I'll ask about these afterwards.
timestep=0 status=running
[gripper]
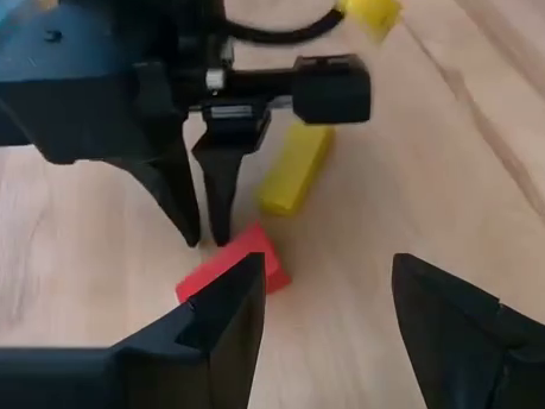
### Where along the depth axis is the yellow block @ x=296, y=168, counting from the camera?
about 23.1 centimetres

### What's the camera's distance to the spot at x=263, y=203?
about 23.0 centimetres

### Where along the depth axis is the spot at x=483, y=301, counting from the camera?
about 7.1 centimetres

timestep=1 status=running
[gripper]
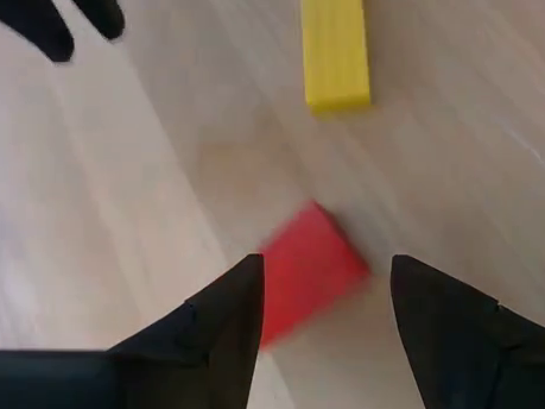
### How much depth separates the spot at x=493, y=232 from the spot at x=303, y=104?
about 3.3 centimetres

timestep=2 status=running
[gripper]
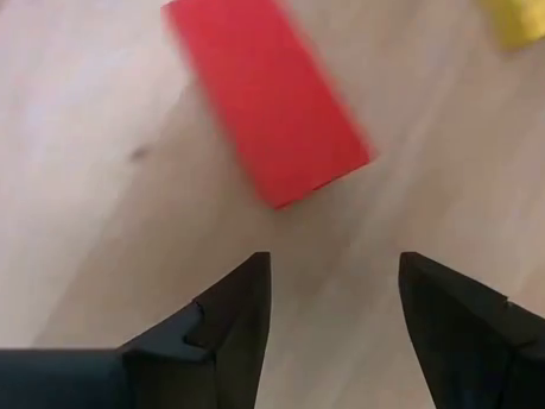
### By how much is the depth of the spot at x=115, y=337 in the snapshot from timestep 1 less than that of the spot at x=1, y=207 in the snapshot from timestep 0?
10.9 centimetres

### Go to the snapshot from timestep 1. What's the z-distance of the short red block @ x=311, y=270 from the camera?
about 12.5 centimetres

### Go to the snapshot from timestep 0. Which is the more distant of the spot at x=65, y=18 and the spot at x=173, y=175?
the spot at x=173, y=175

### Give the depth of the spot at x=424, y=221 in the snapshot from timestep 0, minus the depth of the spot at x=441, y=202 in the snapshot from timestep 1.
7.6 centimetres

